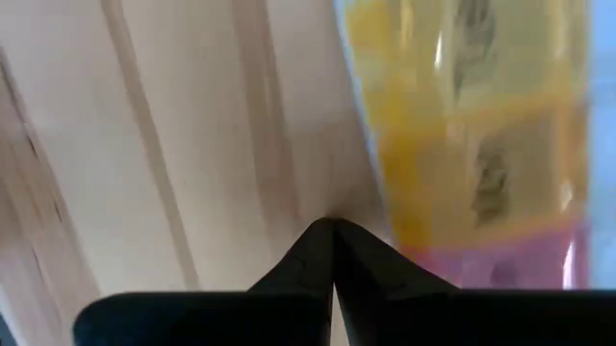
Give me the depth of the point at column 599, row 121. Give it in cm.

8.4 centimeters

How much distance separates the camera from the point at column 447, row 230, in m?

0.096 meters

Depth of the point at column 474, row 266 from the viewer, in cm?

9.8 centimeters

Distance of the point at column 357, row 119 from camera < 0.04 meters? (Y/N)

N

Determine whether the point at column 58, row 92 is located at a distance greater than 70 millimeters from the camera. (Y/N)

Y

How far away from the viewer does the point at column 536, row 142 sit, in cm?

8.6 centimeters

